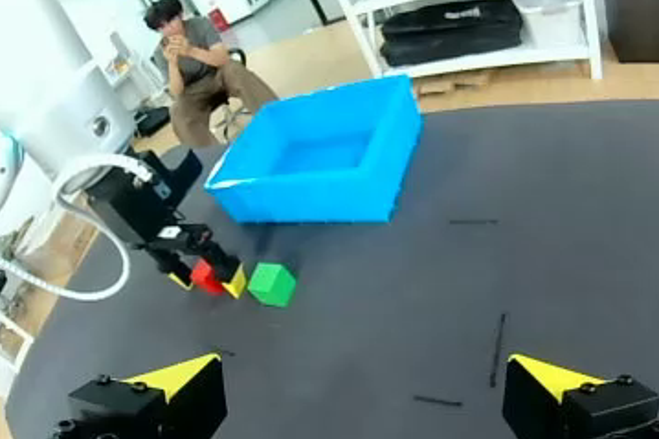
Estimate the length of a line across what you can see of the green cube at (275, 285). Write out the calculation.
Physical size ~ 4.3 cm
Edges: (252, 275), (292, 293)
Size in pixels = sqrt((292 - 252)**2 + (293 - 275)**2) = 44 px
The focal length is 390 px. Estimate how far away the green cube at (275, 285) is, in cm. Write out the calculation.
Distance = focal length * physical size / size in pixels = 390 * 4.3 / 44 = 38.1 cm
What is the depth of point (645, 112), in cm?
34.5
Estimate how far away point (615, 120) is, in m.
0.356
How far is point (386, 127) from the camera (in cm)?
36.9
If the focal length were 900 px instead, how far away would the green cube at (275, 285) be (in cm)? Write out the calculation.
Distance = focal length * physical size / size in pixels = 900 * 4.3 / 44 = 88.0 cm
